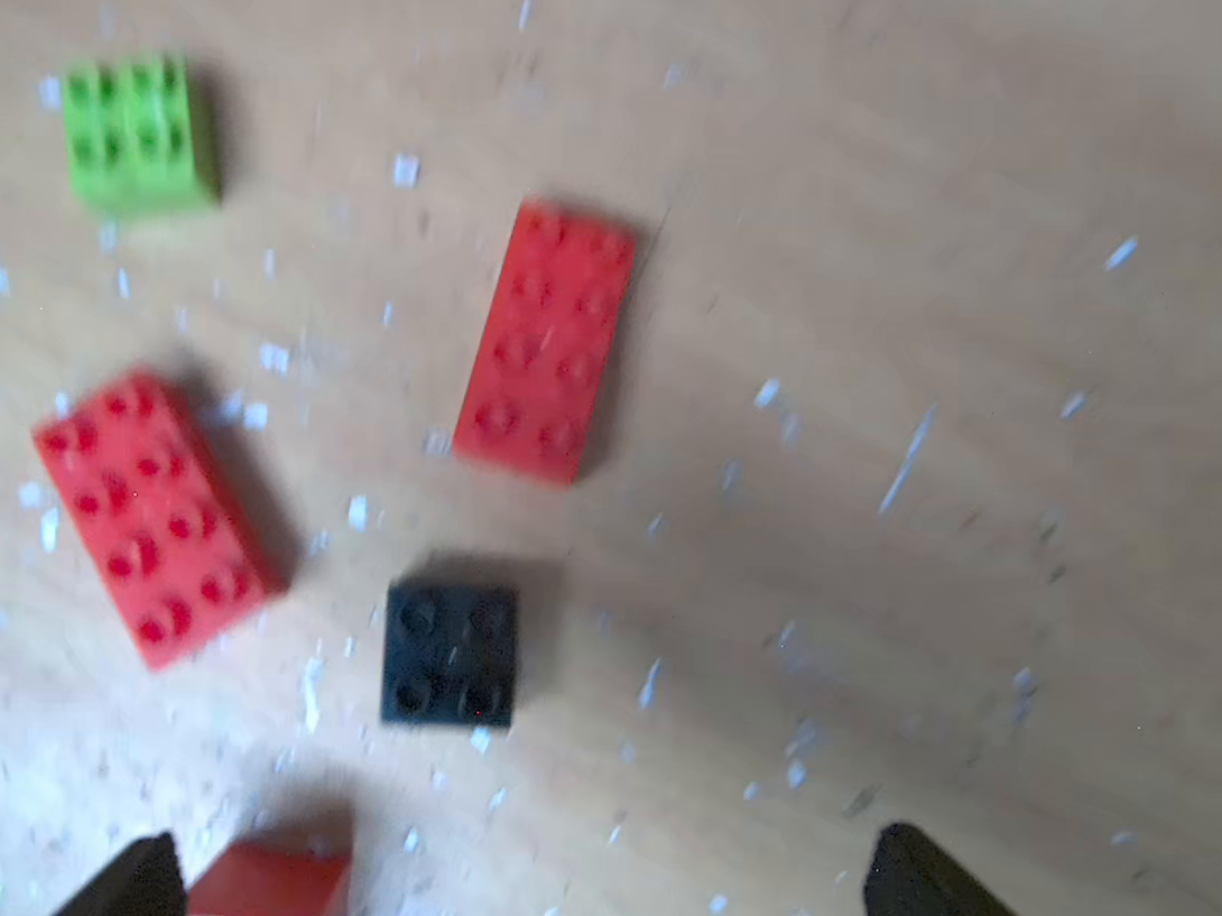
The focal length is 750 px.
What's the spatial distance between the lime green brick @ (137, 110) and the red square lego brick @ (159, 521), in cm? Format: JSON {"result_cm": 9.7}
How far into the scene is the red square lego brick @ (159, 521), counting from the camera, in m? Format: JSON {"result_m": 0.179}
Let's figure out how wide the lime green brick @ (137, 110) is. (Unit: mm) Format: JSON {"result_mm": 34}
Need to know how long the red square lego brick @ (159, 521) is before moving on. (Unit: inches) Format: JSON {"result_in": 2.4}
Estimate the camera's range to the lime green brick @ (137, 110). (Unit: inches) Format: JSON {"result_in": 7.5}
